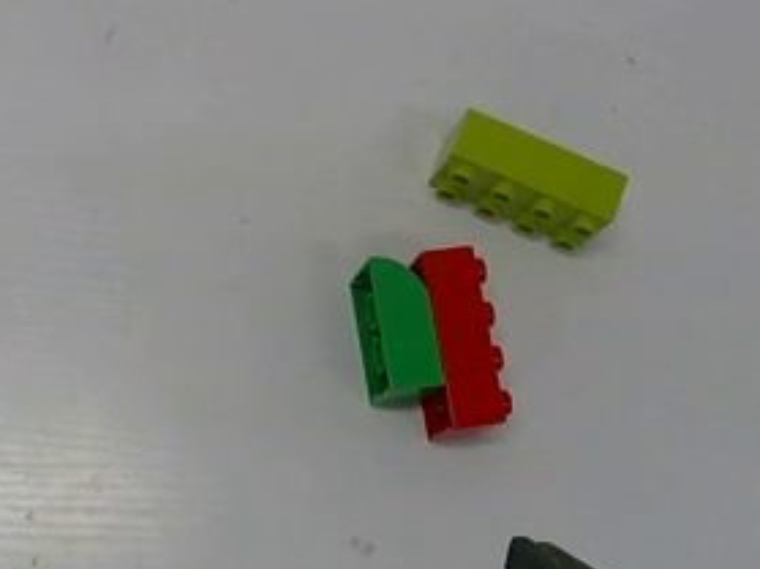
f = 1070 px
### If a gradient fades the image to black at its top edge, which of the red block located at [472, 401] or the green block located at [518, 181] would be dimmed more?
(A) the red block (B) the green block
(B)

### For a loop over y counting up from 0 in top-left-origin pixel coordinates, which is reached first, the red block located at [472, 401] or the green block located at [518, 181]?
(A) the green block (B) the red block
(A)

